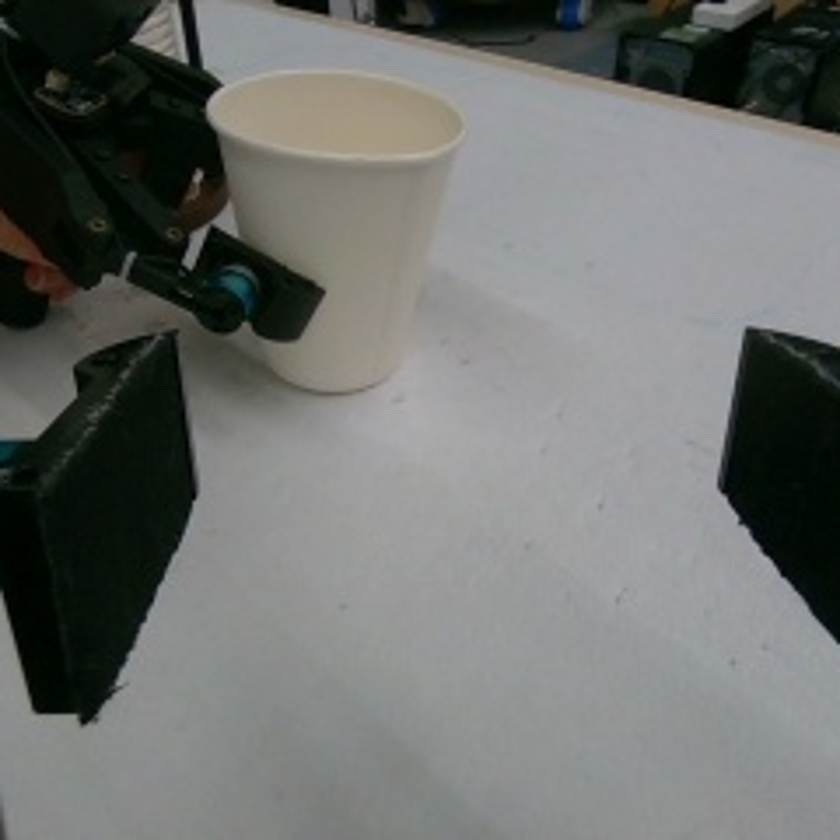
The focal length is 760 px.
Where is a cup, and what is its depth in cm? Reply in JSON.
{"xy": [320, 222], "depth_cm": 22.3}
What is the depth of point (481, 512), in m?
0.230
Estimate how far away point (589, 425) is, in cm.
25.7
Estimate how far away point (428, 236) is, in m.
0.246
